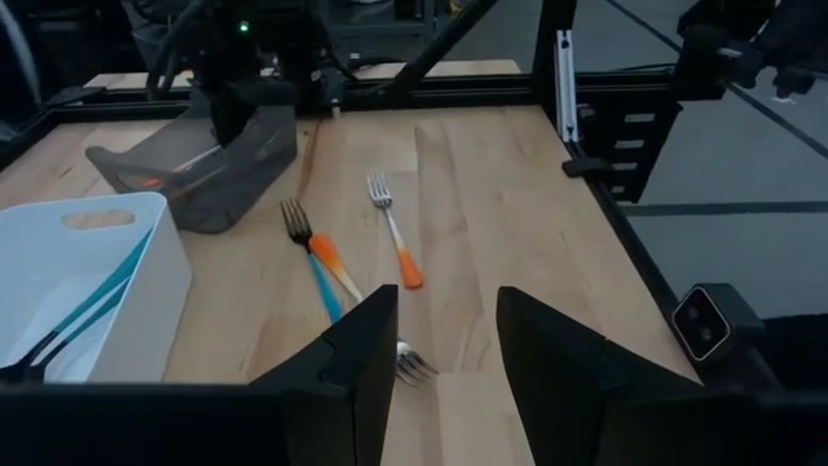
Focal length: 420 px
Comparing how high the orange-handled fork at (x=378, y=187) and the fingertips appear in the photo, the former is higher.
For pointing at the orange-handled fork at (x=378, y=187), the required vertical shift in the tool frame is down.
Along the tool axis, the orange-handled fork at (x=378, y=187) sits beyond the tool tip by 38.1cm.
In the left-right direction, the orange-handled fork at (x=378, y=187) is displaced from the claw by 5.7cm left.
